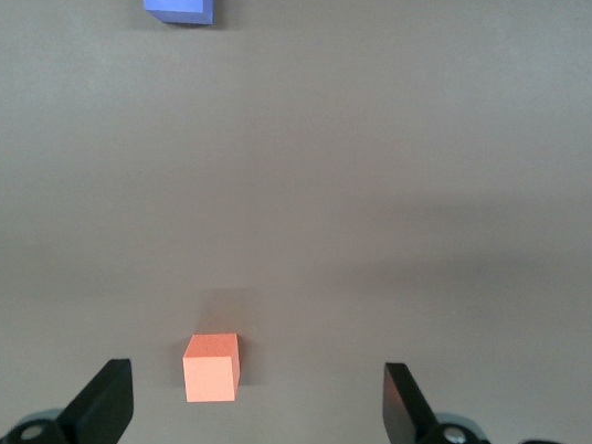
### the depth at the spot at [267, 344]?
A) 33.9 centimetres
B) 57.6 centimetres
B) 57.6 centimetres

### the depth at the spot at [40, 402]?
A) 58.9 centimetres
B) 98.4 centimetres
A) 58.9 centimetres

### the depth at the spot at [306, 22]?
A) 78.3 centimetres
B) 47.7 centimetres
B) 47.7 centimetres

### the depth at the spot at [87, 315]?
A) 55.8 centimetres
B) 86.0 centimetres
A) 55.8 centimetres

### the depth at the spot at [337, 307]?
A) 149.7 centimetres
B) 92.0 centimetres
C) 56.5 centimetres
C) 56.5 centimetres

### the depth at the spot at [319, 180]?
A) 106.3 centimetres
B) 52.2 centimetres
B) 52.2 centimetres

